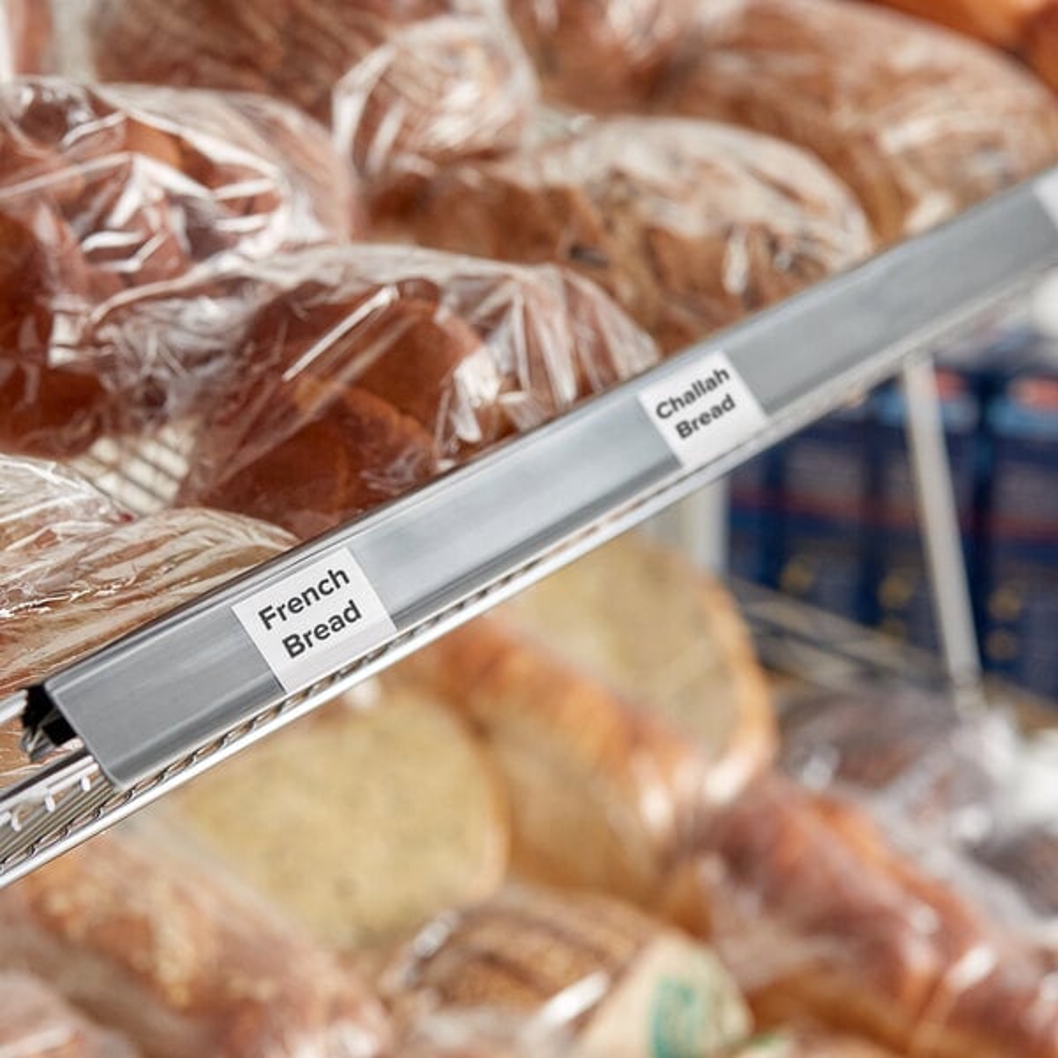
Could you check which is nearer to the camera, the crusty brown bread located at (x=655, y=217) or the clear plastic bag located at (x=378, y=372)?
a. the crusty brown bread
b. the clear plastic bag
b
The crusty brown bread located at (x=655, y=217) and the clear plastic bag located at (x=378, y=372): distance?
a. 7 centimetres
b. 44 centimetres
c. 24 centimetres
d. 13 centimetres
c
